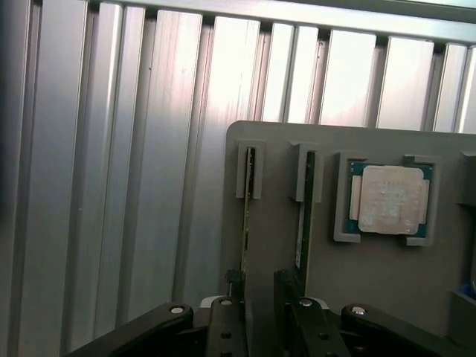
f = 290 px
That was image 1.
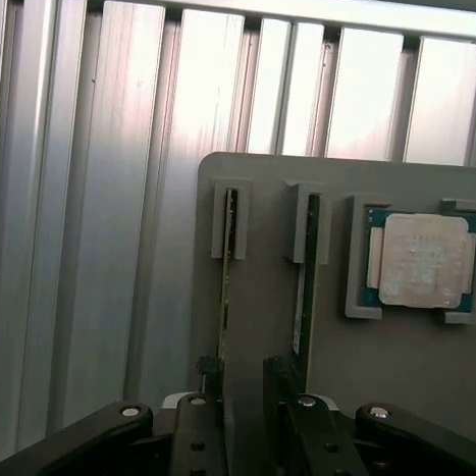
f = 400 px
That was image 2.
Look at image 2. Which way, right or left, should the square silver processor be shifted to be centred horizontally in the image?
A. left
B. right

A. left

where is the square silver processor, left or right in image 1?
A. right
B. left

A. right

